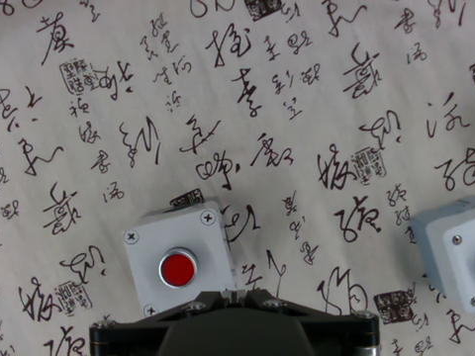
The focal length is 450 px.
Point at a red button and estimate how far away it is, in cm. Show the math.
Location: (177, 270)
Endpoints: (159, 270), (194, 270)
Apparent span = 194 - 159 = 35 px
Actual span: about 2.5 cm
Depth = focal length * actual span / apparent span = 450 * 2.5 / 35 = 32.1 cm
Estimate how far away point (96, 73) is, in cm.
40.4
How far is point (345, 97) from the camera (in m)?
0.406
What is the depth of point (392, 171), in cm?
41.3
